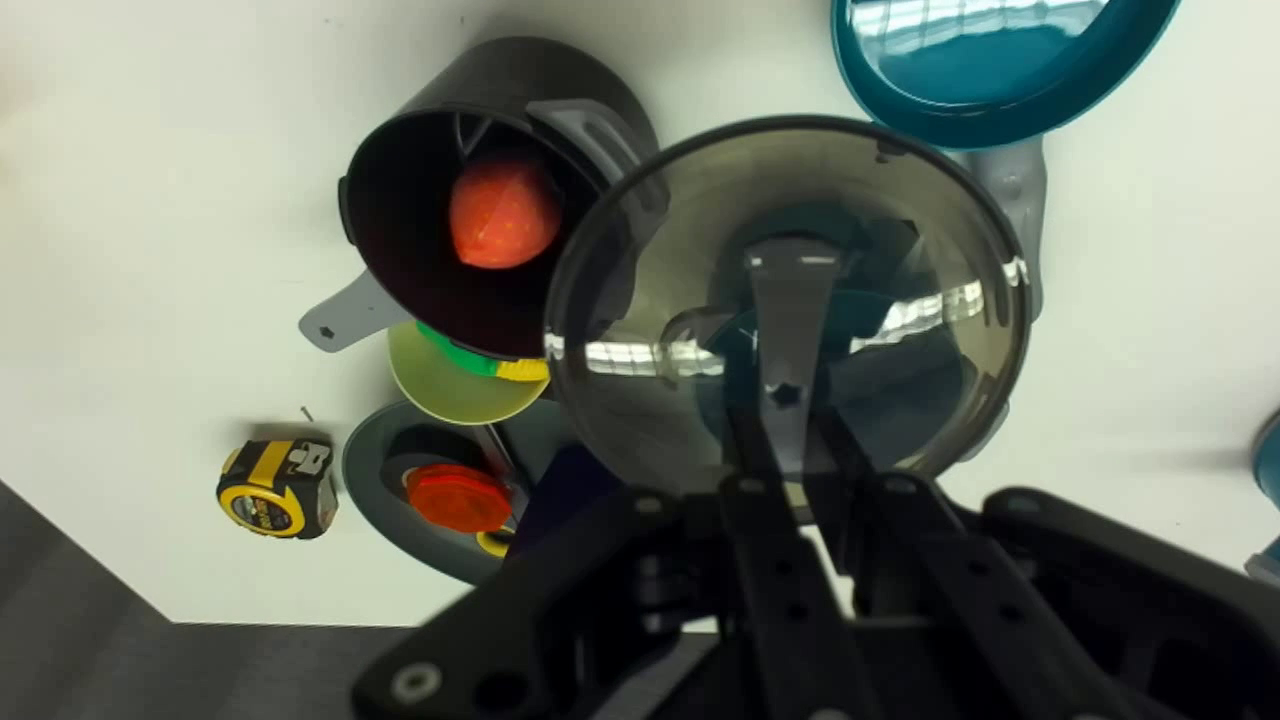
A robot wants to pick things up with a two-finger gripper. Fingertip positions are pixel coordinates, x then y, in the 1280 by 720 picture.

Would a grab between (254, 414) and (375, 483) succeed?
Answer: No

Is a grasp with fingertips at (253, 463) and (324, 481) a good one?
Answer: No

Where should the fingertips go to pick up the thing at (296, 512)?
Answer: [[225, 453], [351, 491]]

